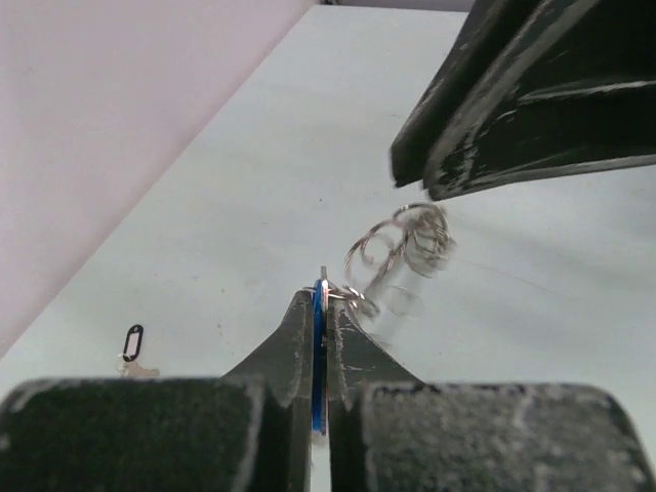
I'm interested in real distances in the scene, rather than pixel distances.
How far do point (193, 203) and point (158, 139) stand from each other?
5.12 inches

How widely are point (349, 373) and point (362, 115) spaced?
2.003ft

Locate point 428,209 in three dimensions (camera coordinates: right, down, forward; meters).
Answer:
(0.120, -0.043, 0.525)

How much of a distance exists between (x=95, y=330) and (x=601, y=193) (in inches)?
24.75

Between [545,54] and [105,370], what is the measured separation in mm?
567

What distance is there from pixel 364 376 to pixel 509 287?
40.6 centimetres

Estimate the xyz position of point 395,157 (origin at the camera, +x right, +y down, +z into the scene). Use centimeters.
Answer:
(2.1, -2.7, 13.5)

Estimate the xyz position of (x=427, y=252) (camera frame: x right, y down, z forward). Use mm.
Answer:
(111, 7, 491)

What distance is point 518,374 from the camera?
0.399 meters

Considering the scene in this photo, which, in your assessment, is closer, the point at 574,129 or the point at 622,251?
the point at 574,129

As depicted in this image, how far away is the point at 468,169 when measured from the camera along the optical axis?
12.4cm

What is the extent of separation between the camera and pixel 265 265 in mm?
550

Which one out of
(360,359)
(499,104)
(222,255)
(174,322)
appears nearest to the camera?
(360,359)

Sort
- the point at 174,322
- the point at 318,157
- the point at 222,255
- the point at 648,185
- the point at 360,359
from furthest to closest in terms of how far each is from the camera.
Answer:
the point at 318,157, the point at 222,255, the point at 174,322, the point at 648,185, the point at 360,359

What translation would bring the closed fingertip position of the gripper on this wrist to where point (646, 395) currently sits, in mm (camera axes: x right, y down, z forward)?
(266, 105, 213)

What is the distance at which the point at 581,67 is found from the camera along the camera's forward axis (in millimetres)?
122

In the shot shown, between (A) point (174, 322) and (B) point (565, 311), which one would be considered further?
(A) point (174, 322)

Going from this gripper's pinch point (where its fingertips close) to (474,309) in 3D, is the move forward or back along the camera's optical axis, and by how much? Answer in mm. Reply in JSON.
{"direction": "forward", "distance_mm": 295}

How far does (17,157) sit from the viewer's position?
1.779ft

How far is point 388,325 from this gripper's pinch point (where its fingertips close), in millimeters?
324

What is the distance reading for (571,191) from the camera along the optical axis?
484 mm

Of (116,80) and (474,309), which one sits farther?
(116,80)

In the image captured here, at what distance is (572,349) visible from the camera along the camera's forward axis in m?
0.397

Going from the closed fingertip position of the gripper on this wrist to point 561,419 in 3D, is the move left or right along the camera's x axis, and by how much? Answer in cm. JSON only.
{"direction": "right", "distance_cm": 1.9}

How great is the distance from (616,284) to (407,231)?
0.214 meters

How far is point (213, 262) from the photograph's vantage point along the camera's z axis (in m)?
0.577

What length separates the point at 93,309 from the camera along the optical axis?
1.948 ft
